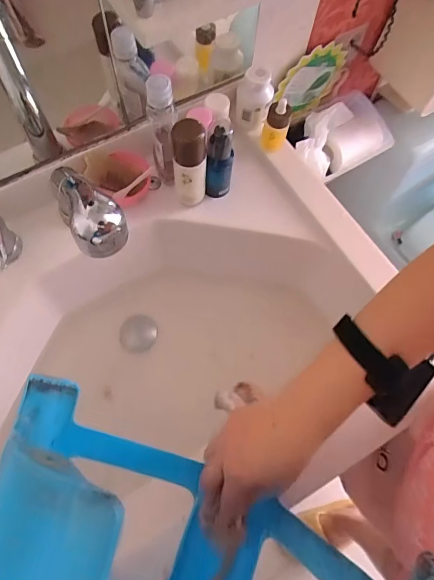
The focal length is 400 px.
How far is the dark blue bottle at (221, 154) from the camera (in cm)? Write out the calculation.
Edge pixels: (222, 119), (218, 198)
True size: about 10.9 cm
Size in the image = sqrt((222 - 218)^2 + (198 - 119)^2) = 79 px
Depth = focal length * true size / size in the image = 400 * 10.9 / 79 = 55.2 cm
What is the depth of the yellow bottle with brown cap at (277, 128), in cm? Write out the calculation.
Edge pixels: (283, 97), (268, 152)
True size: about 8.4 cm
Size in the image = sqrt((283 - 268)^2 + (152 - 97)^2) = 57 px
Depth = focal length * true size / size in the image = 400 * 8.4 / 57 = 58.9 cm
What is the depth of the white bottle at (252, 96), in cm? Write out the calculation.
Edge pixels: (264, 68), (241, 129)
True size: about 9.9 cm
Size in the image = sqrt((264 - 241)^2 + (129 - 68)^2) = 65 px
Depth = focal length * true size / size in the image = 400 * 9.9 / 65 = 60.9 cm
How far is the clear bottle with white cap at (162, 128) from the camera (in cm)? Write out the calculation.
Edge pixels: (154, 74), (172, 184)
True size: about 15.3 cm
Size in the image = sqrt((172 - 154)^2 + (184 - 74)^2) = 111 px
Depth = focal length * true size / size in the image = 400 * 15.3 / 111 = 55.1 cm
